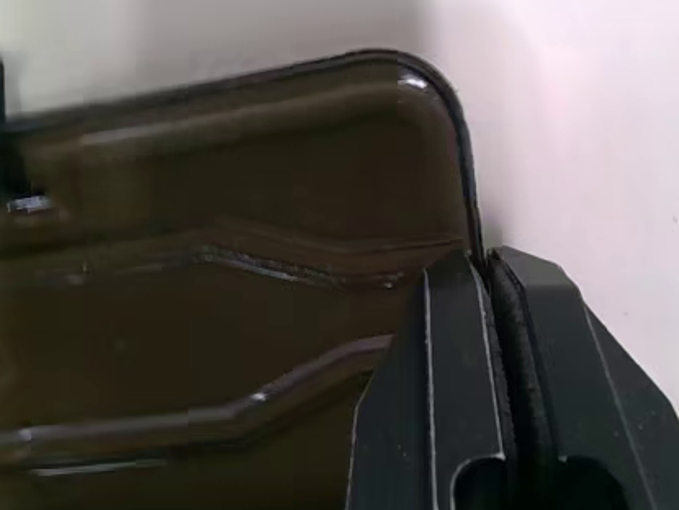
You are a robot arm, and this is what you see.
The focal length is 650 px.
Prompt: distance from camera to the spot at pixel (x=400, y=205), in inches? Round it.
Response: About 4 inches from the camera.

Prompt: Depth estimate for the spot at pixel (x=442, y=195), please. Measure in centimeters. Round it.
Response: Around 10 centimeters.

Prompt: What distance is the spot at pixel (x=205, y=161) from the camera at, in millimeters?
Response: I'd estimate 111 millimeters.

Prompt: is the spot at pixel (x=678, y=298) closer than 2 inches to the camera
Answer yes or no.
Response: no

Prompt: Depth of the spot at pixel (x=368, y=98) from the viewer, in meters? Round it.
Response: Estimated at 0.10 meters.

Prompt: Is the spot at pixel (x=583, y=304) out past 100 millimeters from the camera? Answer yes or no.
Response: no

